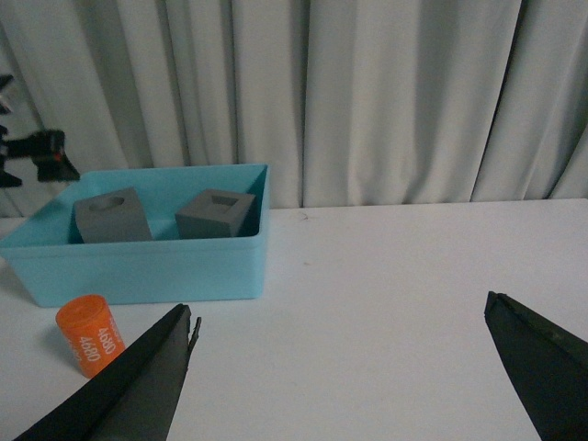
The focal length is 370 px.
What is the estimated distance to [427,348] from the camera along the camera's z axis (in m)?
0.415

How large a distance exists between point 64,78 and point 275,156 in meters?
0.347

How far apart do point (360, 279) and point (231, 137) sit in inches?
12.69

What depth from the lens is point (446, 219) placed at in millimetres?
660

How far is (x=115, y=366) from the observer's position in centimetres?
7.4

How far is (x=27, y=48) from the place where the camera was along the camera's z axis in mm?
529

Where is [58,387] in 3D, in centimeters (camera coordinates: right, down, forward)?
(-25.1, 17.2, 38.4)

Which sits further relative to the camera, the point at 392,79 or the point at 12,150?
the point at 392,79

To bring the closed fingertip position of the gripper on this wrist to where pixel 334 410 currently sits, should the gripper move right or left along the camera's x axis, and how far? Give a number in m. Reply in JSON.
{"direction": "right", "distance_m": 0.031}

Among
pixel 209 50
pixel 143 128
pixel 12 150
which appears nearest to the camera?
pixel 12 150

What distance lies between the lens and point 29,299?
0.507 metres

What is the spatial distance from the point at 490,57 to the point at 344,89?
0.220 meters

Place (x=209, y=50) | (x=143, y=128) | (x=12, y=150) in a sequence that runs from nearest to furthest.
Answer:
(x=12, y=150) < (x=209, y=50) < (x=143, y=128)

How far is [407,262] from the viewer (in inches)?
21.87

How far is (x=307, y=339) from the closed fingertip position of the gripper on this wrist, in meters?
0.349

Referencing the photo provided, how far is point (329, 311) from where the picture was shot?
469 millimetres

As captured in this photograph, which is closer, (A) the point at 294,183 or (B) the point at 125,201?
(B) the point at 125,201

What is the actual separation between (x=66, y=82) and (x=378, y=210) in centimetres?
56.2

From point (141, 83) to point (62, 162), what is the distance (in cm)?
20.2

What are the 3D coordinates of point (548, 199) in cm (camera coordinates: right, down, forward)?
(49.6, -4.9, 71.0)

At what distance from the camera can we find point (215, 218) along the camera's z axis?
511mm

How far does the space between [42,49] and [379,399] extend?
2.125ft

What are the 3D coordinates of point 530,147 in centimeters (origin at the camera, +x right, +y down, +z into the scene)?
(41.1, -13.5, 63.1)

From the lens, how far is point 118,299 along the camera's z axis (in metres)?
0.485

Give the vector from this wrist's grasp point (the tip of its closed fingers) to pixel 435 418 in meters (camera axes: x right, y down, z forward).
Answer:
(0.126, 0.161, 0.243)

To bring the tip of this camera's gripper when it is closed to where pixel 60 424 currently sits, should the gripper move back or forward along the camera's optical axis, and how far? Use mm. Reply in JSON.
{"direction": "back", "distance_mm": 39}

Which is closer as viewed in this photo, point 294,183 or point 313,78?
point 313,78
